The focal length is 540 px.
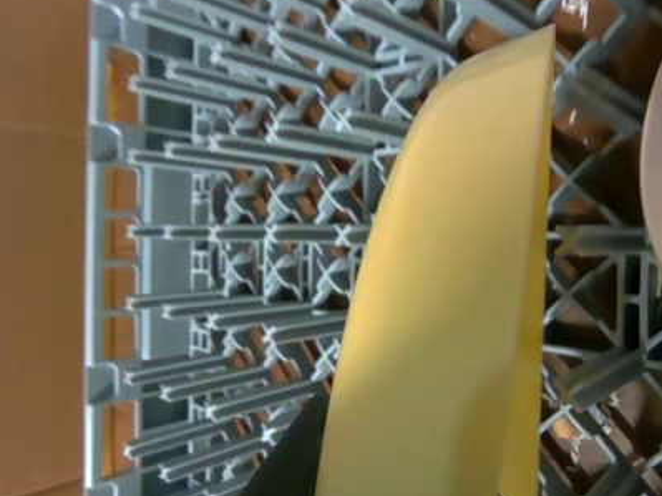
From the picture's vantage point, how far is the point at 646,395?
22.8cm

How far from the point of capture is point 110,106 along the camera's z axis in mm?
438

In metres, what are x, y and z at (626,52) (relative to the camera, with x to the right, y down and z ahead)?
(0.134, -0.089, 0.231)

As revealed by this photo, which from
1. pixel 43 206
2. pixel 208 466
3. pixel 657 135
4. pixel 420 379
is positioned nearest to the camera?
pixel 420 379

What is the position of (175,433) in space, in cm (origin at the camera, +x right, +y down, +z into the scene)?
(-11.8, 14.2, 42.6)

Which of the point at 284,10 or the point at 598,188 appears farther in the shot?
the point at 284,10

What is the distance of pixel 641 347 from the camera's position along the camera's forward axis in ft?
0.732

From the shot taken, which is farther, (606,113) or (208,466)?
(208,466)

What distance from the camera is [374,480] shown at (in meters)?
0.065

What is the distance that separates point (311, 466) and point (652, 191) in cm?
14.7

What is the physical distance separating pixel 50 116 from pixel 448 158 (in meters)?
0.613

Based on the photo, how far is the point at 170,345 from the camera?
0.468 meters

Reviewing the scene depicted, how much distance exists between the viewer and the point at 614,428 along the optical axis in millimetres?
240

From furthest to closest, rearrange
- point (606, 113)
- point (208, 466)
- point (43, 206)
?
point (43, 206) → point (208, 466) → point (606, 113)

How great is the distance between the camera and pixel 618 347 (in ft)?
0.751

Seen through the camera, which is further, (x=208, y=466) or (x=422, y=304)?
(x=208, y=466)

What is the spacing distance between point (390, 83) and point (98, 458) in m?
0.360

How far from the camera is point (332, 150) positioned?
1.021 feet

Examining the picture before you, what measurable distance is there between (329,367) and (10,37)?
480 mm

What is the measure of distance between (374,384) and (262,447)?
0.373 meters

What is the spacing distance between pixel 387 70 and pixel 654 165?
0.640 feet

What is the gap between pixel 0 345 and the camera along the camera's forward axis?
0.563m

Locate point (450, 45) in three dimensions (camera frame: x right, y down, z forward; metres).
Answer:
(0.067, -0.113, 0.293)
